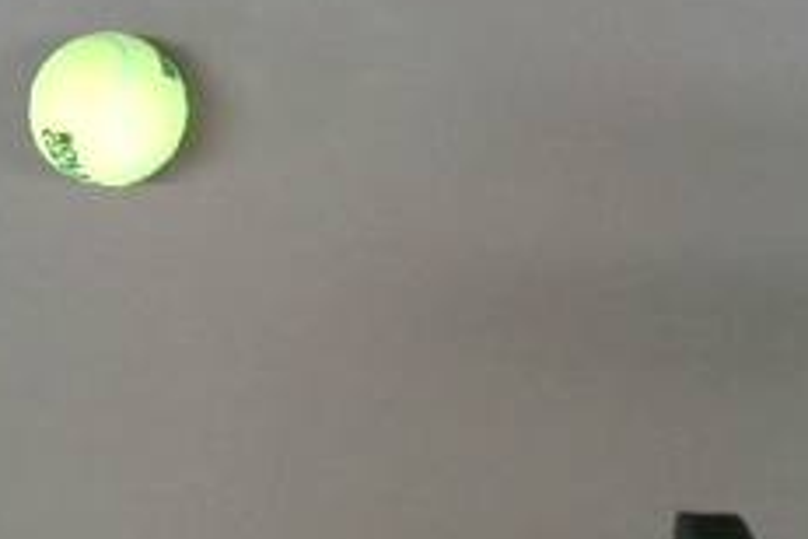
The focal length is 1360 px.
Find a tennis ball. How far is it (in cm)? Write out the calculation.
Location: (110, 106)
Opposite edges: (29, 108), (187, 108)
Size in pixels = 187 − 29 = 158 px
True size ≈ 6.7 cm
Distance from the camera = focal length × true size ÷ size in pixels = 1360 × 6.7 ÷ 158 = 57.7 cm
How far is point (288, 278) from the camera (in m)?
0.64
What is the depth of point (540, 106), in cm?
63.1
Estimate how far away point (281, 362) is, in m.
0.64
